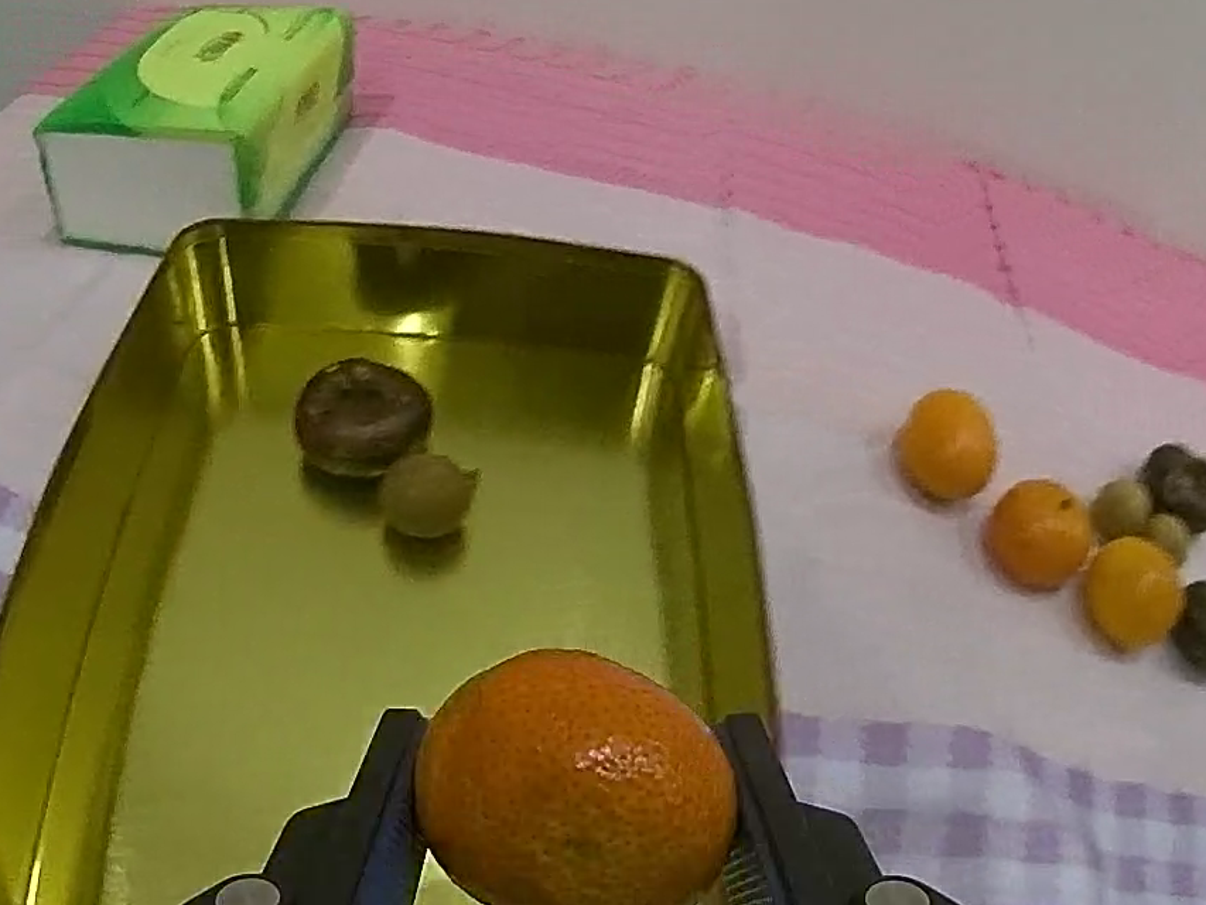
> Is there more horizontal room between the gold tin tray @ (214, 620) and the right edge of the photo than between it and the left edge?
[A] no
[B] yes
[B] yes
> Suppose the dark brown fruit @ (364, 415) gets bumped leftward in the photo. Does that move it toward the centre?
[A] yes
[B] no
[B] no
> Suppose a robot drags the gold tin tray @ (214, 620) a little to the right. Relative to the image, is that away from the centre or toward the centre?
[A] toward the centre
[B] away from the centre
[A] toward the centre
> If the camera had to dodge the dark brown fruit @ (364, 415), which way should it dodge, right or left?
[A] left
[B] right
[B] right
